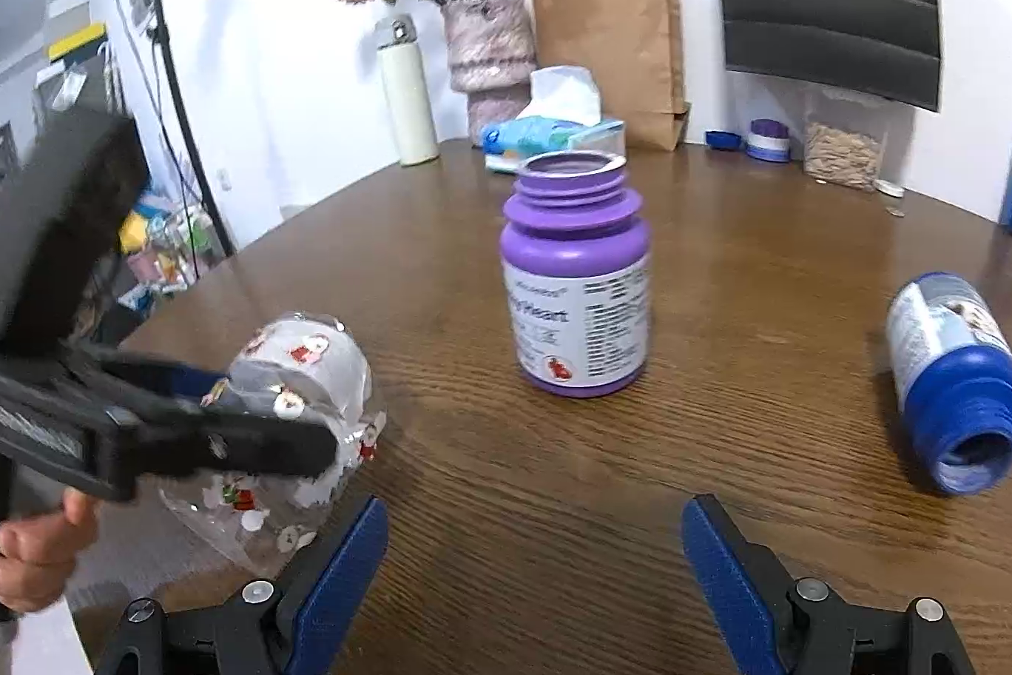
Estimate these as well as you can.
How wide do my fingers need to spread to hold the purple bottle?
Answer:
5.9 cm
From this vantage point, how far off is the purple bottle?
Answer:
16.9 cm
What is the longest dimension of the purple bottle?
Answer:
10.8 cm
